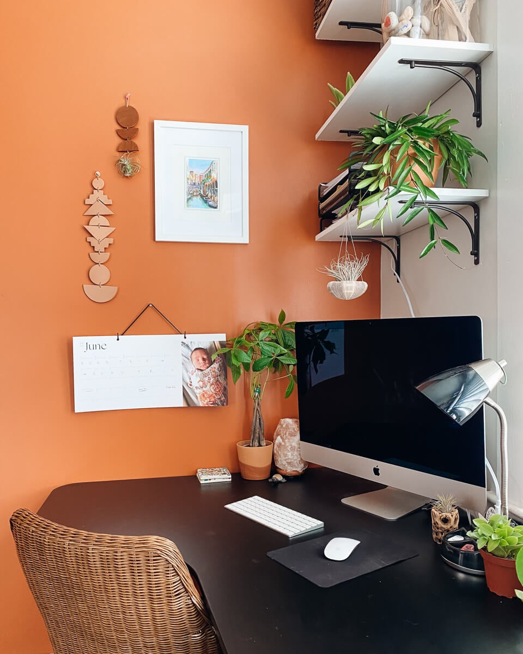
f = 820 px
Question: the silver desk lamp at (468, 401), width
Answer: 0.15 m

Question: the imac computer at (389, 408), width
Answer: 0.63 m

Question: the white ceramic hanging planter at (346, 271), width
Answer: 0.13 m

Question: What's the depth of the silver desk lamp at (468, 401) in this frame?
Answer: 1.77 m

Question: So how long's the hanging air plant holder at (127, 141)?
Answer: 0.25 m

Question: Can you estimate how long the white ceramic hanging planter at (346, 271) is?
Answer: 0.24 m

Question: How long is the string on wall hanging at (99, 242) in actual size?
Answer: 0.40 m

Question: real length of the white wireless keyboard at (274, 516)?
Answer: 0.25 m

